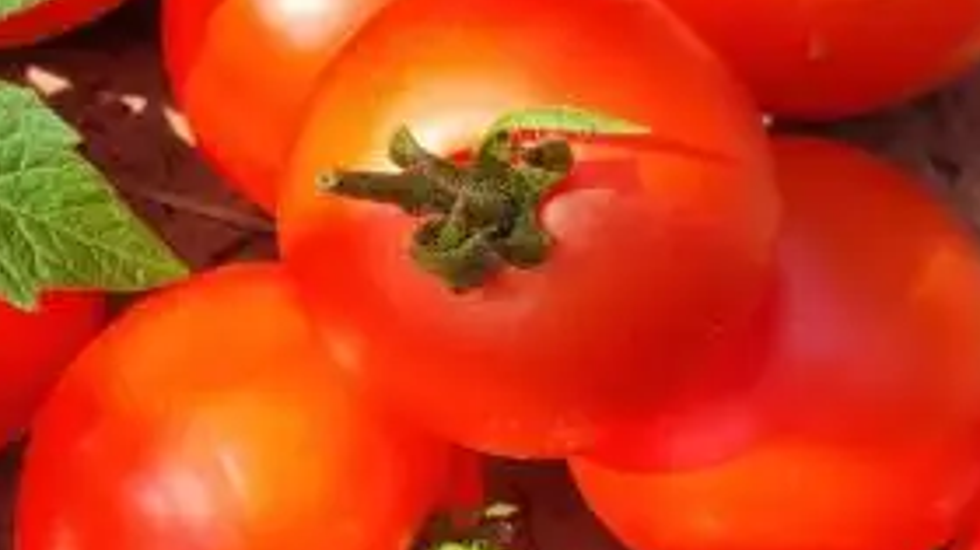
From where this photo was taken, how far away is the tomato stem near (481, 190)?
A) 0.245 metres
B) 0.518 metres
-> B)
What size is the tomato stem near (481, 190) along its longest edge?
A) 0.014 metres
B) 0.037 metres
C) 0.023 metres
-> B)
